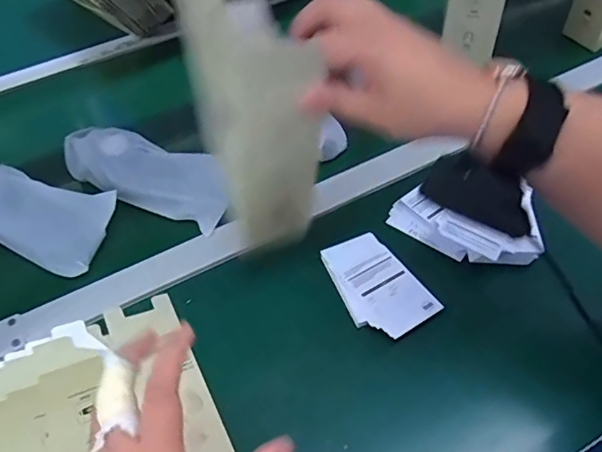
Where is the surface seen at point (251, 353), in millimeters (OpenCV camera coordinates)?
(-43, 110, 437)

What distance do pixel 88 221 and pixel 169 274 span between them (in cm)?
11.3

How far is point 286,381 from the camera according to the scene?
422mm

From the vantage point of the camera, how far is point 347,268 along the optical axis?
46.6 cm

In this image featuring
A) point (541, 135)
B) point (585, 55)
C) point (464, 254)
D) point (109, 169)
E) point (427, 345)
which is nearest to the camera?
point (541, 135)

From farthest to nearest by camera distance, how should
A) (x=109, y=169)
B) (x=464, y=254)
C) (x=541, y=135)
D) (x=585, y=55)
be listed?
(x=585, y=55)
(x=109, y=169)
(x=464, y=254)
(x=541, y=135)

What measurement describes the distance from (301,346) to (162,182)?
234 millimetres

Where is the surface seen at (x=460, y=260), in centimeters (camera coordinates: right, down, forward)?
(15.2, 3.3, 48.1)

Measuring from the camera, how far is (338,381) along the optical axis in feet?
1.369

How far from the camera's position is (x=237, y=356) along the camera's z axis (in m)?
0.435

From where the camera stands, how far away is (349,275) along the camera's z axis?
1.511 feet

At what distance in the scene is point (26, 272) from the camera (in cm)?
52.4

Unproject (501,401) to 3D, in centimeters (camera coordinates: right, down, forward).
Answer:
(15.8, 13.9, 39.8)

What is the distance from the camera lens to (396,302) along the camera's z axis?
445 millimetres

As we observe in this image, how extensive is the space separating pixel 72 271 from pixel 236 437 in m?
0.236

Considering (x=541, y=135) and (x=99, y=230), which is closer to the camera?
(x=541, y=135)

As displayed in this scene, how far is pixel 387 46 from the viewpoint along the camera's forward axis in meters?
0.299

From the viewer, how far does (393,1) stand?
0.920 meters

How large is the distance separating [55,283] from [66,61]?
15.53 inches

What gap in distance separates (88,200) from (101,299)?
0.118m

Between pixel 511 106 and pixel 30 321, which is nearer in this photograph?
pixel 511 106

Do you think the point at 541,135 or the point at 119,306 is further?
the point at 119,306
